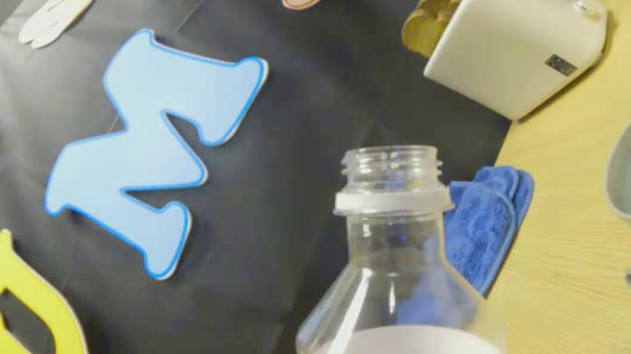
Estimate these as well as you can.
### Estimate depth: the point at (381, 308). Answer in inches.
3.0in

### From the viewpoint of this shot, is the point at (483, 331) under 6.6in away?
yep

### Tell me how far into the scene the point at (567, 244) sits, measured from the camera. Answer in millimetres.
231mm

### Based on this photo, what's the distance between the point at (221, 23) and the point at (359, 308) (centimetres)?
57.7cm

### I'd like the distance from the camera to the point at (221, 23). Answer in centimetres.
54.1cm

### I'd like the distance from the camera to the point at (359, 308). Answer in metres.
0.079m

